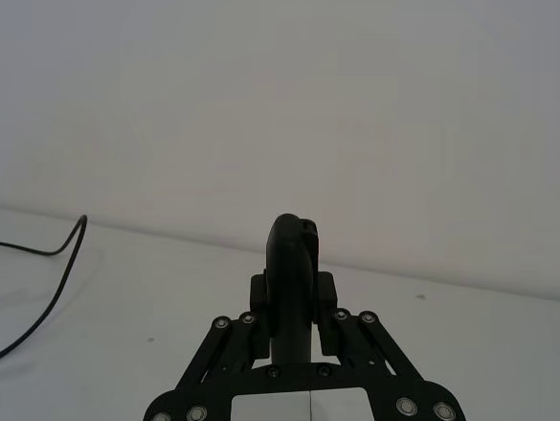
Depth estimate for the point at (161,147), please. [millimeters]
~479mm.

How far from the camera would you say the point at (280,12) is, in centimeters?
~38.2cm.

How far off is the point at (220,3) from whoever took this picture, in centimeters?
~38.9cm.

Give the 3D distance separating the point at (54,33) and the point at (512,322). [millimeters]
~606mm.

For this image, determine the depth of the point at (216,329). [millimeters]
~141mm.

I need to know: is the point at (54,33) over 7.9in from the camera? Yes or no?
Yes.

